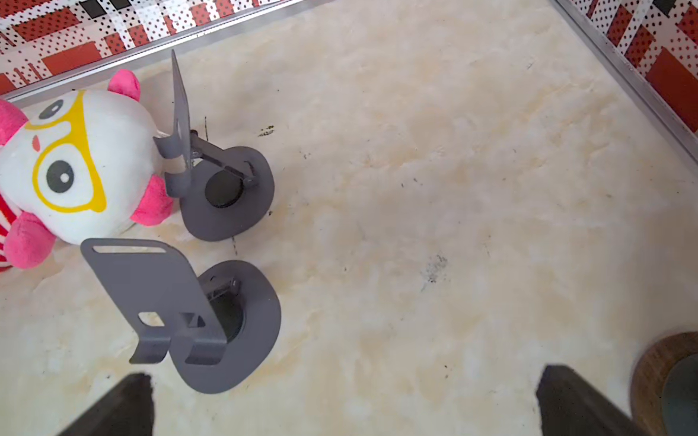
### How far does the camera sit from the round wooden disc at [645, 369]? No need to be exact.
I'd say 245 mm.

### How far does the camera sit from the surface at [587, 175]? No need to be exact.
I'd say 300 mm.

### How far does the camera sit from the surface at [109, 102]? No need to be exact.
I'd say 305 mm.

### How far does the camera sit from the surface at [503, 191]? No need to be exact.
I'd say 305 mm.

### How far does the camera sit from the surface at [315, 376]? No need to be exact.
I'd say 276 mm.

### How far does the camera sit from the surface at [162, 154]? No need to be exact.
I'd say 294 mm.

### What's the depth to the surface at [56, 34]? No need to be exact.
Somewhere near 448 mm.

